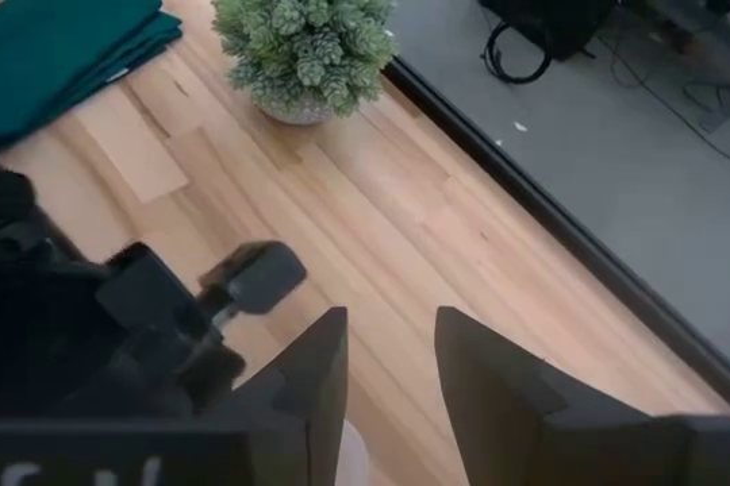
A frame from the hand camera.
Question: If this photo were rotated 90 degrees counterclockwise, would the dark green cloth at x=42, y=51 end up nearer the bottom or top?
Answer: bottom

Question: Which side edge, right or left, would the dark green cloth at x=42, y=51 leave the frame through if it took the shortest horizontal path out?
Answer: left

Question: Do you disagree or agree: the gripper isn't to the left of the spiky green plant in the wrist camera image.
Answer: agree

